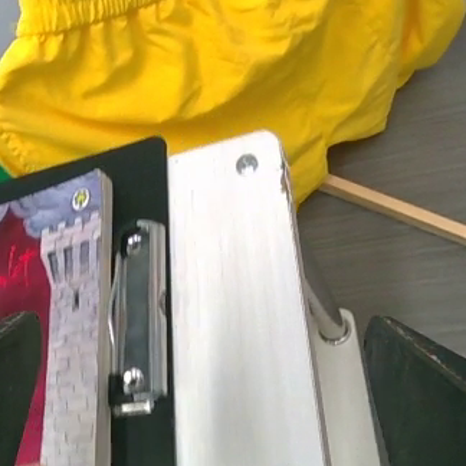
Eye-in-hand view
Along the gripper's pointing direction, how far is the fingertip plane from the yellow shorts at 193,29? -> 31.0cm.
Figure out the distance from the fingertips to the book at 32,252. -> 18.8cm.
How should I move, left or right, to get my gripper in line with the yellow shorts at 193,29? -> Left.
